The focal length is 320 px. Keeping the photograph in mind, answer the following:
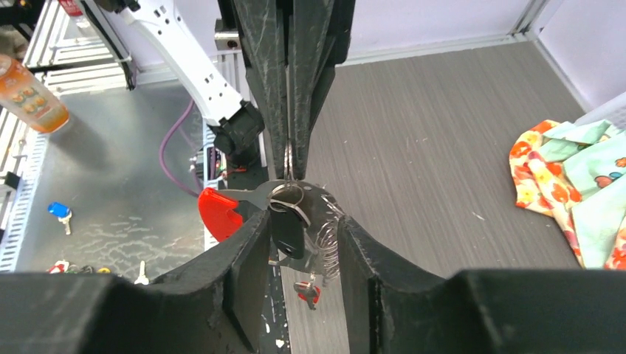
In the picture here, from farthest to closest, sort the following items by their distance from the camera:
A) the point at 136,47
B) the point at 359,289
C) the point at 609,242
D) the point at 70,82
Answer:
1. the point at 70,82
2. the point at 136,47
3. the point at 609,242
4. the point at 359,289

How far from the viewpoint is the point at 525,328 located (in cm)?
3.1

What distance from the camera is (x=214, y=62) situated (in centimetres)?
78.7

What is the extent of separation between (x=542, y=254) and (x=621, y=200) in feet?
0.476

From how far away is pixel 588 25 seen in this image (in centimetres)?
69.2

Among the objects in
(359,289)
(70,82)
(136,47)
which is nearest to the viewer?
(359,289)

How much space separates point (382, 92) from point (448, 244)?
1.200 feet

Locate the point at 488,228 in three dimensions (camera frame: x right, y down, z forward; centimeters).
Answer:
(32.5, 8.7, 57.5)

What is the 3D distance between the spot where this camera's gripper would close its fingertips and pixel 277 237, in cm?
1.9

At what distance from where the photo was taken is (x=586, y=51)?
705mm

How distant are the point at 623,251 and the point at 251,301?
0.640 metres

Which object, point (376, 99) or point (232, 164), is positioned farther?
point (376, 99)

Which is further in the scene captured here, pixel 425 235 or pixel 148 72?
pixel 148 72

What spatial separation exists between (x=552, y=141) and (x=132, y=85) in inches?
35.14

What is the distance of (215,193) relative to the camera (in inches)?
7.00

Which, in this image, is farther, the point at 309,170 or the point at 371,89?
the point at 371,89

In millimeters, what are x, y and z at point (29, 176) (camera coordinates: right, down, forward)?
(-572, -9, 645)

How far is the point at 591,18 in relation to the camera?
2.247 feet

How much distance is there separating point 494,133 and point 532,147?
0.286ft

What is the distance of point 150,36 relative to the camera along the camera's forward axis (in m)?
0.428

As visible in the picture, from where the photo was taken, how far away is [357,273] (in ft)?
0.290

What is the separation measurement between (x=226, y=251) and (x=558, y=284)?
8.2 centimetres

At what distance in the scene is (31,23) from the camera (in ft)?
3.345

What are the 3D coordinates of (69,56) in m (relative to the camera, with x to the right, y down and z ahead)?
(-0.617, -0.320, 0.811)

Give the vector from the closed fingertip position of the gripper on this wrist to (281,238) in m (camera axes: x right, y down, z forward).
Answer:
(-0.011, 0.011, 0.009)

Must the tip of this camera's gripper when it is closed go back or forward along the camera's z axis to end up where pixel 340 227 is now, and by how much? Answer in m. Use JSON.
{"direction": "back", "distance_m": 0.022}

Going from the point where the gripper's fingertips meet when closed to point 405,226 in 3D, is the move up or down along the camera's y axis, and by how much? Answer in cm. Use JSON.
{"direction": "down", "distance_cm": 6.5}
